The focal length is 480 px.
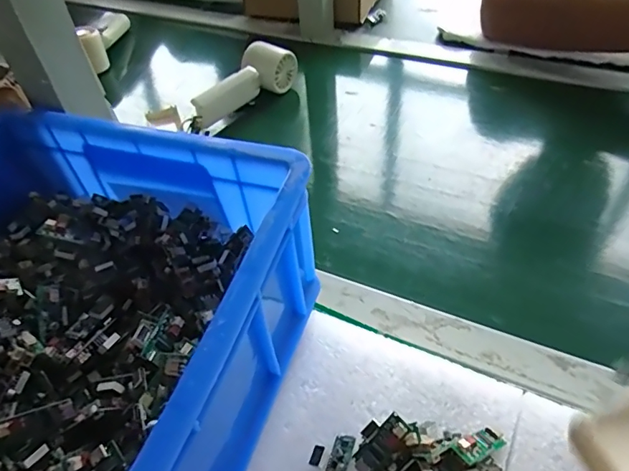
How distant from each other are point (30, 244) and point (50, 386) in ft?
0.35

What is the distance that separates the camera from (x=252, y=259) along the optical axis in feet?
0.81

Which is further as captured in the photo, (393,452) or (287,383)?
(287,383)

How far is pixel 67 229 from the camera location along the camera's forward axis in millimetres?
328

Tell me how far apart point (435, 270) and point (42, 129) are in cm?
33.8

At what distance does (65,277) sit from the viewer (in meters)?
0.32

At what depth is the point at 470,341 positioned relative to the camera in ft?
1.24

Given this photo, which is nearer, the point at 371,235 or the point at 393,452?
the point at 393,452

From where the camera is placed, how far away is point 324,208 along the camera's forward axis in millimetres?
488

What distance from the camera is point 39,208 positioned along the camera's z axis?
14.52 inches

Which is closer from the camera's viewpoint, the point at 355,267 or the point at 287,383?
the point at 287,383

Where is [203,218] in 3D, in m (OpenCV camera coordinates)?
(-0.083, -0.013, 0.357)

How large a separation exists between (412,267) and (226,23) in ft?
2.01

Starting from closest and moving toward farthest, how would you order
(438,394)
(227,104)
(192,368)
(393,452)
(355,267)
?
1. (192,368)
2. (393,452)
3. (438,394)
4. (355,267)
5. (227,104)

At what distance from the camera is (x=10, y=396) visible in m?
0.27

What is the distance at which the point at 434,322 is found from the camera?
39.0 centimetres

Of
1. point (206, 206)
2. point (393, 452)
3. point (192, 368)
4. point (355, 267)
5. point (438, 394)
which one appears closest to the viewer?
point (192, 368)

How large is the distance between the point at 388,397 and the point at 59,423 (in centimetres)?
19.5

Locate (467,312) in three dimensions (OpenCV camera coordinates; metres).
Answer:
(0.126, 0.064, 0.399)

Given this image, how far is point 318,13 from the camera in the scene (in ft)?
2.32

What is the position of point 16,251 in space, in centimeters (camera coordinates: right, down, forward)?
(-20.6, 1.1, 33.2)

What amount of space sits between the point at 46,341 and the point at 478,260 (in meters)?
0.34

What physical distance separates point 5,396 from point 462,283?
0.34 meters
